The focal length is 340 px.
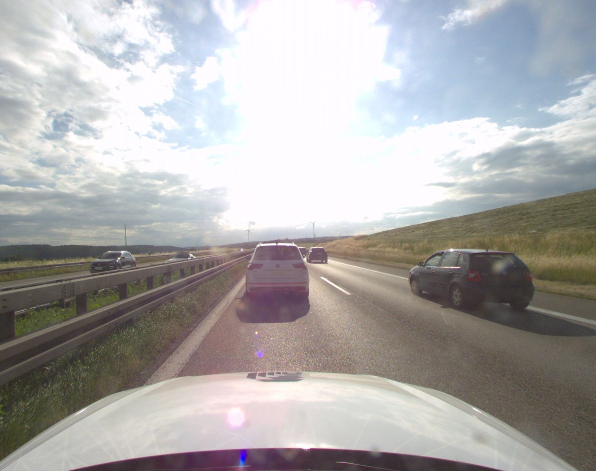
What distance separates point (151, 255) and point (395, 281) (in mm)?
40121

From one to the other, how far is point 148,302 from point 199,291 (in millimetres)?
3082

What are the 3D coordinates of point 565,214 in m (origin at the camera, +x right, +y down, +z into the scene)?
(39.87, -3.03, 54.73)

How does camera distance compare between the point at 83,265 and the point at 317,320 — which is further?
the point at 83,265

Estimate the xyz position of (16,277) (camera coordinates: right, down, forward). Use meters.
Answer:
(-17.60, 2.56, 19.52)

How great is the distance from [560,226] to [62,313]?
53.0 m

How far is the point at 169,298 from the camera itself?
6939mm

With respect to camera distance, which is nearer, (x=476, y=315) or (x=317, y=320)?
(x=317, y=320)

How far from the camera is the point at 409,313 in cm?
767

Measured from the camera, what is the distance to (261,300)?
935 centimetres

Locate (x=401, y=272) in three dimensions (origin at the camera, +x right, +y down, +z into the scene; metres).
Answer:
(6.14, 2.20, 20.98)

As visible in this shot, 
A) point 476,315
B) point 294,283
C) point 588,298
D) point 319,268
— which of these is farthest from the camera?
point 319,268

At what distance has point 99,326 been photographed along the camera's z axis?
4.13 metres

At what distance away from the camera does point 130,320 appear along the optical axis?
5209mm

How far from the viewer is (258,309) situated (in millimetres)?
8392

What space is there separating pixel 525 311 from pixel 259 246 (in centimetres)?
649

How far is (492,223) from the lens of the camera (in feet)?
217

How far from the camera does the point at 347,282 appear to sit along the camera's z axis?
571 inches

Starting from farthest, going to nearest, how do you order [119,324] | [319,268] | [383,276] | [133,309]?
[319,268] → [383,276] → [133,309] → [119,324]

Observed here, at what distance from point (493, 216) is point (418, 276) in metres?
83.4

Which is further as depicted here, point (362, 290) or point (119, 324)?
point (362, 290)

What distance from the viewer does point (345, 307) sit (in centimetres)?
838

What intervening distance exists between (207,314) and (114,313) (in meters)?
3.28
